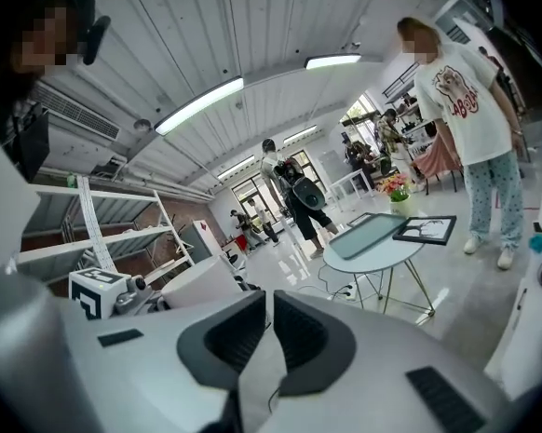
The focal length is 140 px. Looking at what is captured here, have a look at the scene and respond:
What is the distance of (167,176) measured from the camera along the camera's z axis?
2721 mm

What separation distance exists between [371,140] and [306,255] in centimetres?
597.8

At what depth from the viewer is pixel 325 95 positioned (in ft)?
9.426

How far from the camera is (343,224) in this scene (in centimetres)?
263.9

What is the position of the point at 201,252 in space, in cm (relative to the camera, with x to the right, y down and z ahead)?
(-121.7, 63.5, 226.1)

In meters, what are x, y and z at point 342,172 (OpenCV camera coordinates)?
(2.622, -1.619, 4.764)

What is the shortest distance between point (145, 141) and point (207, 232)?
186.9 cm

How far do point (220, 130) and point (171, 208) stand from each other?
2.001 metres

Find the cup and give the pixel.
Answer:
[200, 280]

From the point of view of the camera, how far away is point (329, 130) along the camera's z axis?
4.608 m

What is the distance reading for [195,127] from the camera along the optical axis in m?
1.996

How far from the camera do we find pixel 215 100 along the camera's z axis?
1.353 m

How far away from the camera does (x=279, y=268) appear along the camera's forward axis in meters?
2.410

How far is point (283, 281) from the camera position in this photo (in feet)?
6.299

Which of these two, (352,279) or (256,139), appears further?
(256,139)

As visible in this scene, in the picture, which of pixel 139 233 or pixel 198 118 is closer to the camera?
pixel 139 233

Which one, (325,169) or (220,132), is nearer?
(220,132)

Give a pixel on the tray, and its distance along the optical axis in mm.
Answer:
(375, 234), 527 mm

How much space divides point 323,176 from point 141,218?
5132mm
